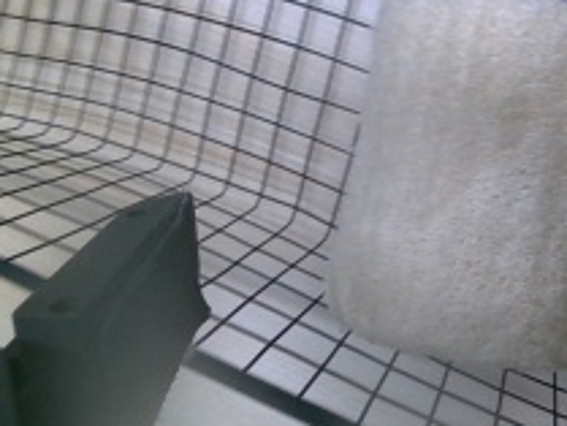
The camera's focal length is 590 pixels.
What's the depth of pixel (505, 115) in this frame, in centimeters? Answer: About 10.7 cm.
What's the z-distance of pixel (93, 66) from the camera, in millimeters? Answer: About 224 mm from the camera.
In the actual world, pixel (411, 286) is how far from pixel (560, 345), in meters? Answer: I'd say 0.032 m.
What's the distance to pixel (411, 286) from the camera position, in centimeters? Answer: Approximately 11.6 cm.
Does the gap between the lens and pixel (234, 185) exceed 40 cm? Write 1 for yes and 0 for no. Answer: 0
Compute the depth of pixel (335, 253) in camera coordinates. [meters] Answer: The camera is 0.130 m from pixel (335, 253).
